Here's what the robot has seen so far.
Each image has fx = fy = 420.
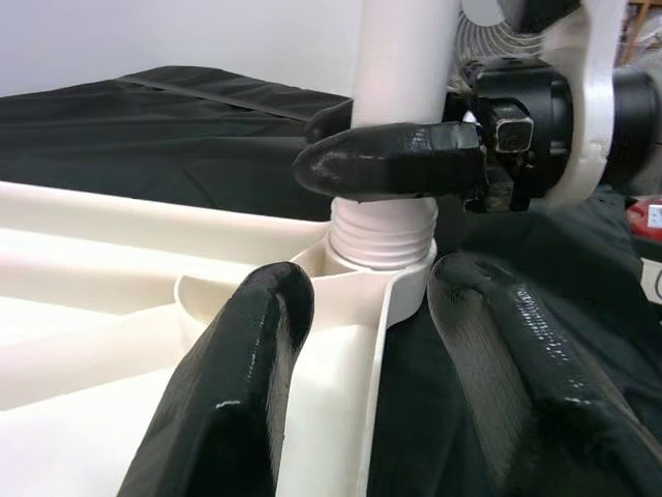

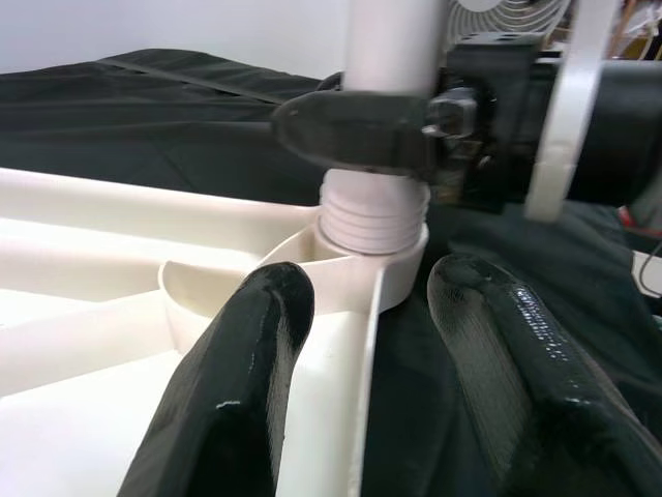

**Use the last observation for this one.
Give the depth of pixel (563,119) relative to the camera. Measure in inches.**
4.4 inches, roughly.

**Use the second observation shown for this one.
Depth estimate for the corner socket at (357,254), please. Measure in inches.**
About 7.2 inches.

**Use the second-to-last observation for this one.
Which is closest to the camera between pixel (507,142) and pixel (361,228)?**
Pixel (507,142) is closer.

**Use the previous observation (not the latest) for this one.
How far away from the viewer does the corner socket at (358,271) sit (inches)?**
7.2 inches or so.

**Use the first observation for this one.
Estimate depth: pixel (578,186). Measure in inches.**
It's 6.0 inches away.

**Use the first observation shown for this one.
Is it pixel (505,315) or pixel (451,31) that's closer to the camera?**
Pixel (505,315), it seems.

